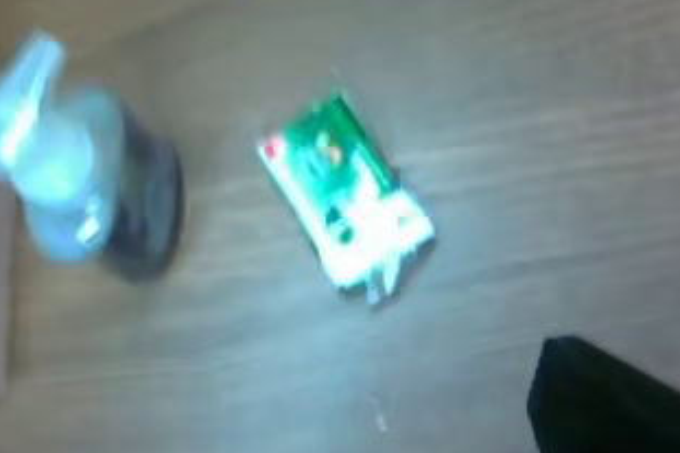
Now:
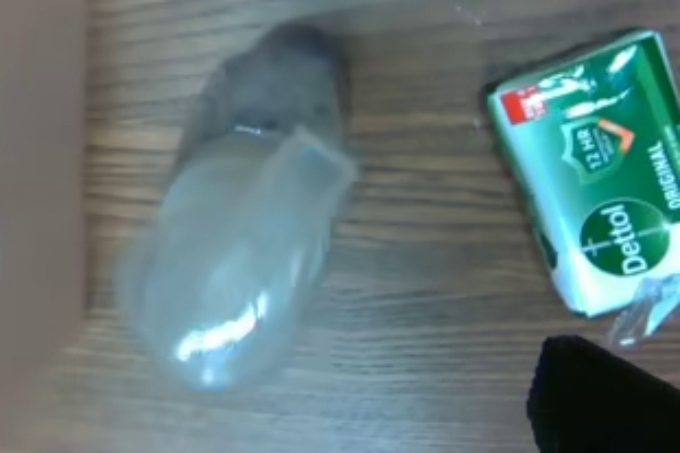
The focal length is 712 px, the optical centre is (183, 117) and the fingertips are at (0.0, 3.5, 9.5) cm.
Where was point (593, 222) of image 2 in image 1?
[330, 213]
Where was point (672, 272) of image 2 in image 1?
[388, 242]
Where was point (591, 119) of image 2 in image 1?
[314, 147]
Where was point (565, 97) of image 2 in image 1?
[295, 134]
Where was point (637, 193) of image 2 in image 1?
[351, 185]
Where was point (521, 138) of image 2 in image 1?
[277, 168]
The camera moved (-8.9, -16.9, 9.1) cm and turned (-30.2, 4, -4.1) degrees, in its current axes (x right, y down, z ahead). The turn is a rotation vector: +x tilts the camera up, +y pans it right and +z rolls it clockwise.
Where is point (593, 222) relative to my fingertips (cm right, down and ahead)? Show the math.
Match in image 1: (330, 213)
Lens distortion: small
Corrected for the turn = (330, 213) rotated by (30.2, -4, 4.1) degrees = (293, -167)
Disparity in y = -167 - 222 = -389 px
Pixels from centre = -167 - 117 = -284 px
Depth = (focal length · move down - pixels from centre · move ahead) / disparity = (712 · (-16.9) - (-284) · 9.1) / (-389) = (-12032.8 - (-2584.4)) / (-389) = -9448.4 / (-389) = 24.3 cm
Right of the camera ≈ 14.2 cm
Down from the camera ≈ 3.6 cm
From the fingertips = (right, down, depth) - fingertips = (14.2, 3.6, 24.3) - (0.0, 3.5, 9.5) = (14.2, 0.1, 14.8) cm
Would the fingertips close on that exact spot? no
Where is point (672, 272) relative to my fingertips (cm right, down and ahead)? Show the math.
Match in image 1: (388, 242)
Lens distortion: small
Corrected for the turn = (388, 242) rotated by (30.2, -4, 4.1) degrees = (346, -131)
Disparity in y = -131 - 272 = -403 px
Pixels from centre = -131 - 117 = -248 px
Depth = (focal length · move down - pixels from centre · move ahead) / disparity = (712 · (-16.9) - (-248) · 9.1) / (-403) = (-12032.8 - (-2256.8)) / (-403) = -9776 / (-403) = 24.3 cm
Right of the camera ≈ 16.9 cm
Down from the camera ≈ 5.3 cm
From the fingertips = (right, down, depth) - fingertips = (16.9, 5.3, 24.3) - (0.0, 3.5, 9.5) = (16.9, 1.8, 14.8) cm
Would the fingertips close on that exact spot? no
